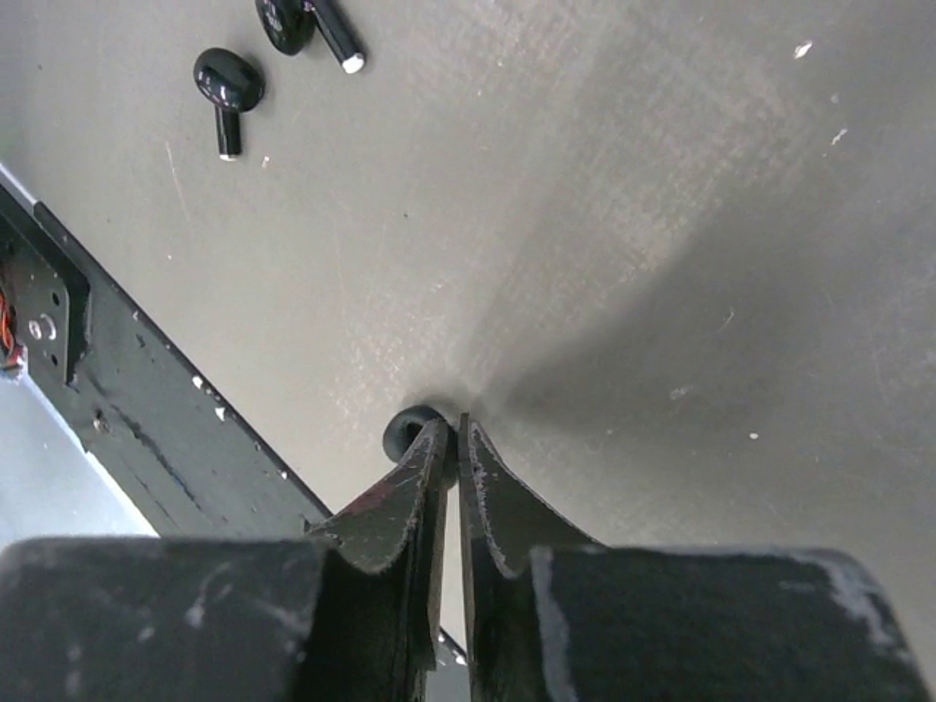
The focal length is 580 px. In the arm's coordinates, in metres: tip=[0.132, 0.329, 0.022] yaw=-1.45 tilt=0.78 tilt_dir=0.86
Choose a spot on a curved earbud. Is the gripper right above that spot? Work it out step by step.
Curved earbud: at (228, 81)
Where the gripper would land: (481, 415)
Gap right in the image ≈ -0.077 m
Gap up in the image ≈ 0.088 m
Image right, in the arm's axes = (cos(yaw), sin(yaw)) = (cos(-1.45), sin(-1.45)) = (0.121, -0.993)
Image up, in the arm's axes = (-sin(yaw), cos(yaw)) = (0.993, 0.121)
Move = gap right × image right + gap up × image up = -0.077 × (0.121, -0.993) + 0.088 × (0.993, 0.121) = (0.078, 0.087) m
Goal = tip + move = (0.132, 0.329) + (0.078, 0.087) = (0.210, 0.416) m
Distance to move = √(0.078² + 0.087²) = 0.117 m
Lined up (within 0.02 m)? 0.117 ≥ 0.02, so no
